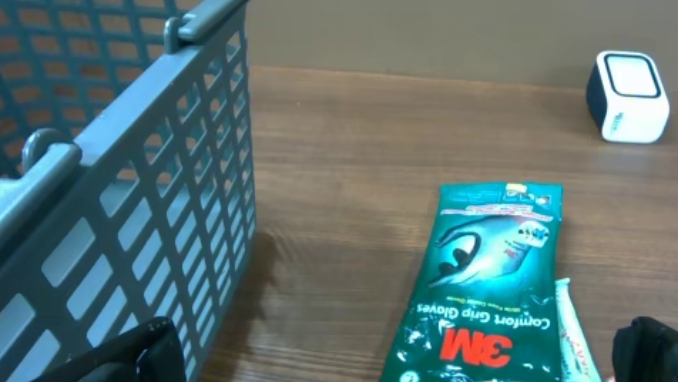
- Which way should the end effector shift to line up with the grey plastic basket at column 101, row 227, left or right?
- I'm going with left.
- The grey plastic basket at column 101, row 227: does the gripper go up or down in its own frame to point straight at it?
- It's down.
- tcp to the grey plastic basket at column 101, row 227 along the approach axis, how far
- 9.5cm from the fingertips.
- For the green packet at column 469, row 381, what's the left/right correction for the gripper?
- 4.8cm right or so.
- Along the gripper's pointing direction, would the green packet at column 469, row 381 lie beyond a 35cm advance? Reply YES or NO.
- NO
